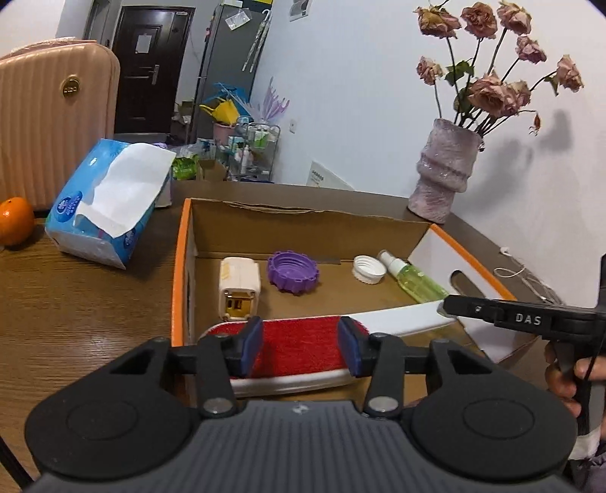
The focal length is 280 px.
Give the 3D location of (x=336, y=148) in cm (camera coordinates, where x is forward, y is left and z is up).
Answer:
(136.2, -17.4, 53.0)

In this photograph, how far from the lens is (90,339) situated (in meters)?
0.173

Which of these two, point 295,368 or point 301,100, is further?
point 301,100

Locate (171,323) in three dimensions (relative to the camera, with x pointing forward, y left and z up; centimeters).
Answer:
(21.6, 11.0, -5.9)

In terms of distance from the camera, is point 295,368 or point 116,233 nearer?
point 295,368

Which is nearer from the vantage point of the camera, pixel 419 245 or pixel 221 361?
pixel 221 361

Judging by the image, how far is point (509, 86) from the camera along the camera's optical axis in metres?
0.378

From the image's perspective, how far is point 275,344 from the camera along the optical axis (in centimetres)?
16.6

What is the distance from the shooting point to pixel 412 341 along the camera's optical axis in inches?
10.04

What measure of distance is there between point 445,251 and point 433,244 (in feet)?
0.074

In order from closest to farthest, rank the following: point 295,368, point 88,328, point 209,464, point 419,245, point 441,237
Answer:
1. point 209,464
2. point 295,368
3. point 88,328
4. point 441,237
5. point 419,245

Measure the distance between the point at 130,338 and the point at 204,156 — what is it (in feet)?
8.118

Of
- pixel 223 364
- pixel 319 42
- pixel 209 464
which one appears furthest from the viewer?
pixel 319 42

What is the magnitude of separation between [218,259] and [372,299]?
17.7cm

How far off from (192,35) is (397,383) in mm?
4805

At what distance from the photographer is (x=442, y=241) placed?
0.355 m

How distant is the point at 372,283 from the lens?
0.334 metres

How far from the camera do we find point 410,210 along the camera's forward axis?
2.148 ft

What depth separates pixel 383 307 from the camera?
0.990 ft

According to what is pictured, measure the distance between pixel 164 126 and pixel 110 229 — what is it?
4.568 m

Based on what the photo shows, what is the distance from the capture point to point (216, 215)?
280 mm

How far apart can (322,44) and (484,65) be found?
115.7cm

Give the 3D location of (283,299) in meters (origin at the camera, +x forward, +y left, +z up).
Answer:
(0.276, 0.018, -0.045)
